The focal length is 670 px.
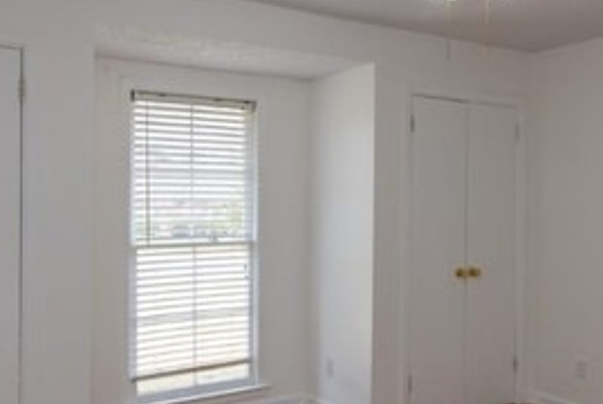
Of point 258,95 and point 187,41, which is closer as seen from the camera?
point 187,41

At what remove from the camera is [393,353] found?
403cm

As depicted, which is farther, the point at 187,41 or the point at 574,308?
the point at 574,308

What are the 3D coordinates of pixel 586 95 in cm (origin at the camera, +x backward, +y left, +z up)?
(-428, -186, 69)

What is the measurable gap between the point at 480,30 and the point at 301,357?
2.44 metres

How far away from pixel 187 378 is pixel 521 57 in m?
3.10

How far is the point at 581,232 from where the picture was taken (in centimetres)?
428

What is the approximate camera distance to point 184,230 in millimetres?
4167

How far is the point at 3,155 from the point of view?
292 cm

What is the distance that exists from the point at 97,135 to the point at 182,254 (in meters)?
0.87

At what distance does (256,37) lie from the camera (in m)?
3.55

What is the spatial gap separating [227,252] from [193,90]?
103 centimetres

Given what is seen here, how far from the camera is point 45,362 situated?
301cm

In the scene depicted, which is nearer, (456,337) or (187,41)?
(187,41)

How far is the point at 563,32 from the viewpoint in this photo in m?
4.04

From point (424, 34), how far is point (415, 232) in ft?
4.01

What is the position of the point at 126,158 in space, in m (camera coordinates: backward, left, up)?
(-3.96, 1.01, 0.25)

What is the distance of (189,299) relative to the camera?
419cm

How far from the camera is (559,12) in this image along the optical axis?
11.8ft

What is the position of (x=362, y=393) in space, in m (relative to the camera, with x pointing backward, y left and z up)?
(-4.02, -0.37, -1.17)

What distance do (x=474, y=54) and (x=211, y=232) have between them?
6.75 feet
